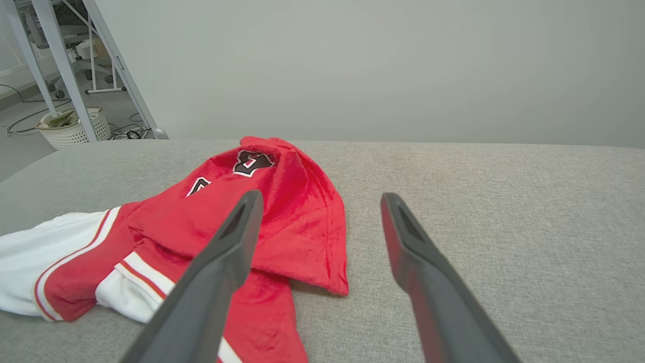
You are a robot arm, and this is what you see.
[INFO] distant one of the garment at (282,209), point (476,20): point (476,20)
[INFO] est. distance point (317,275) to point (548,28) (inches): 19.5
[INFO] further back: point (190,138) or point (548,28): point (190,138)
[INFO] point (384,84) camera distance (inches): 22.1
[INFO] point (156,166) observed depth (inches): 16.9
